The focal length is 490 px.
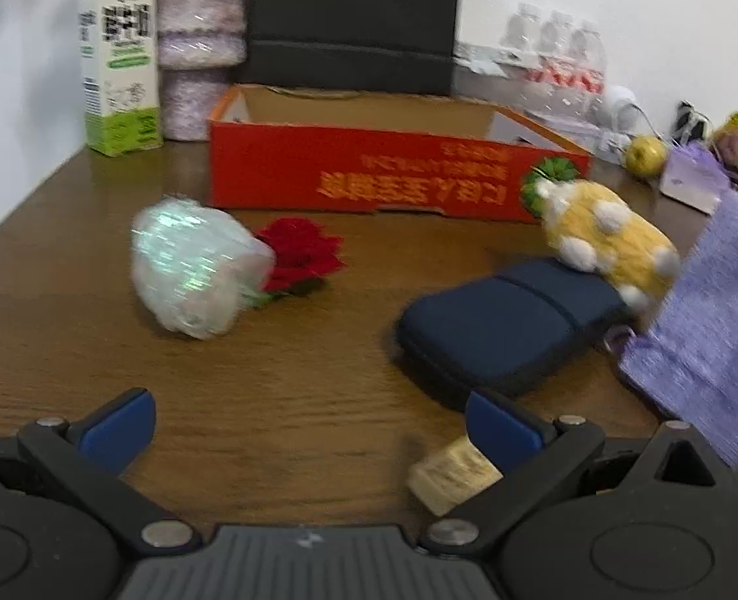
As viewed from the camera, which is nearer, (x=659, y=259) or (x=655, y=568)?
(x=655, y=568)

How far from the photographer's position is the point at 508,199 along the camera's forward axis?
40.2cm

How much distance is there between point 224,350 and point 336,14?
0.46 meters

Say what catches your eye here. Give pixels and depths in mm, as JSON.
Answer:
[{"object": "milk carton", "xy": [121, 59], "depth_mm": 438}, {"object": "yellow plush toy", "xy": [608, 235], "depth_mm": 260}, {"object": "open red cardboard box", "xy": [380, 176], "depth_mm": 375}, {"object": "small tan block", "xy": [455, 474], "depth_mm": 166}, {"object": "dark blue case", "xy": [510, 327], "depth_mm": 215}, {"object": "wooden table", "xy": [53, 333], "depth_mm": 218}]

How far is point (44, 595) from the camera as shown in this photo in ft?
0.13

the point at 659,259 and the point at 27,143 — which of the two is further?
the point at 27,143

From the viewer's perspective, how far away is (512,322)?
0.714 feet

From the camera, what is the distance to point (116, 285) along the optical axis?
266 mm

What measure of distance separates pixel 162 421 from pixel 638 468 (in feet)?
0.57

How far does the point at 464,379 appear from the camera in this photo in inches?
7.67

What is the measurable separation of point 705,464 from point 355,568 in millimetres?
72

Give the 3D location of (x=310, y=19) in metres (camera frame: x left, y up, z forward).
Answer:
(0.062, 0.332, 0.508)

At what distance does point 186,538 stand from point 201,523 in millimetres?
104

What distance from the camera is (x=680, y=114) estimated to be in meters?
0.78

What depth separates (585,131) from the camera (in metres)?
0.63

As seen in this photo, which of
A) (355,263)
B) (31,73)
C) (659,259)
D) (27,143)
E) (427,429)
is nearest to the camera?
(427,429)

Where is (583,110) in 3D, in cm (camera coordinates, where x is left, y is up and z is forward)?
(-35.8, 30.0, 70.0)

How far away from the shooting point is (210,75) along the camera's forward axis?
51.6 centimetres
